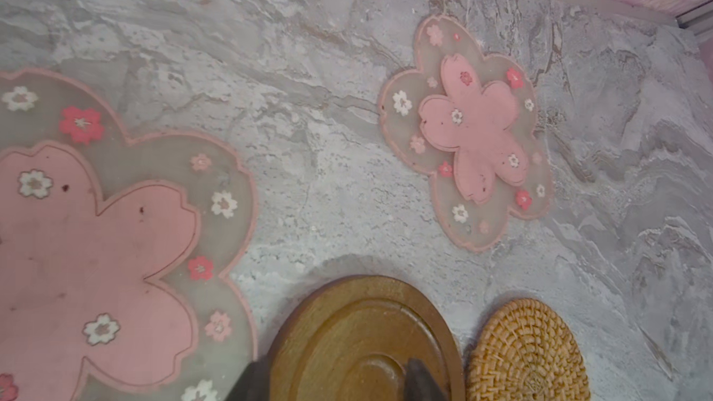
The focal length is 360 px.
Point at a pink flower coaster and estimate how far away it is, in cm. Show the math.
Location: (456, 106)
Opposite edges: (414, 43), (527, 218)
Span in pixels = √((527 - 414)² + (218 - 43)²) = 208 px
Actual span ≈ 14.0 cm
Distance from the camera = focal length × actual span / span in pixels = 360 × 14.0 / 208 = 24.2 cm
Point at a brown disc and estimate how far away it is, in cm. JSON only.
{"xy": [349, 340], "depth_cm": 17.0}
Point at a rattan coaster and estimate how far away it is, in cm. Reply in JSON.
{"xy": [527, 371], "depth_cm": 22.1}
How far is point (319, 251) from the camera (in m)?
0.182
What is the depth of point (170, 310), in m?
0.148
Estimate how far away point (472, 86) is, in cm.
26.0
